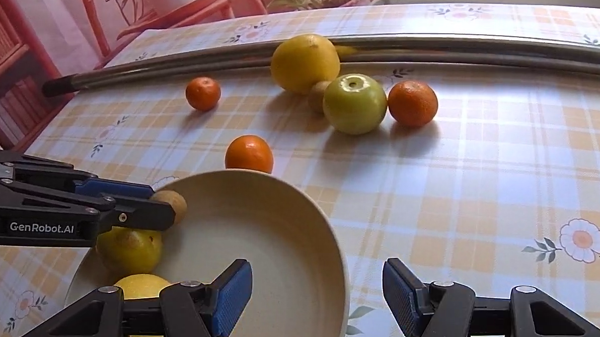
Operator: Teleop here, how wide is the yellow-green fruit at pixel (304, 61) so I can set the jaws?
A: 6 centimeters
B: 3 centimeters
Robot: A
Operator: Measured side to side, is the orange at pixel (410, 99) larger than 2 centimeters?
A: Yes
B: No
Robot: A
Operator: Along the viewing direction, how far away is the orange at pixel (410, 99)?
A: 38 centimeters
B: 26 centimeters
Robot: B
Operator: ok so the bowl at pixel (242, 213) and the yellow-green fruit at pixel (304, 61), which one is further away from the camera in this shot
A: the bowl
B: the yellow-green fruit
Robot: B
